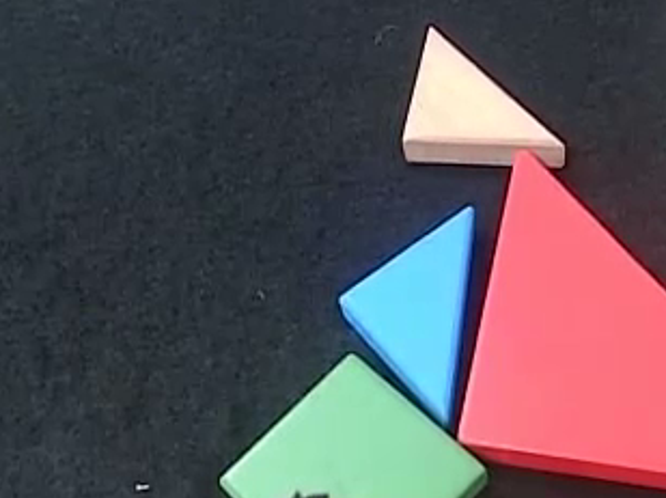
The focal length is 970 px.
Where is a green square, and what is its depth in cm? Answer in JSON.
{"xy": [356, 458], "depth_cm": 16.9}
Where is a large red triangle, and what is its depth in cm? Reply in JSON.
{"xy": [611, 376], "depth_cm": 16.8}
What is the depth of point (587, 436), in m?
0.164
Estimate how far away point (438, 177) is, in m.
0.201
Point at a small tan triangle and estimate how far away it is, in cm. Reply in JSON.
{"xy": [470, 102], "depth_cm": 20.2}
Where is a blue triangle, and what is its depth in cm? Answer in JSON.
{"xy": [417, 307], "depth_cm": 18.0}
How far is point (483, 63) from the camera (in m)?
0.211
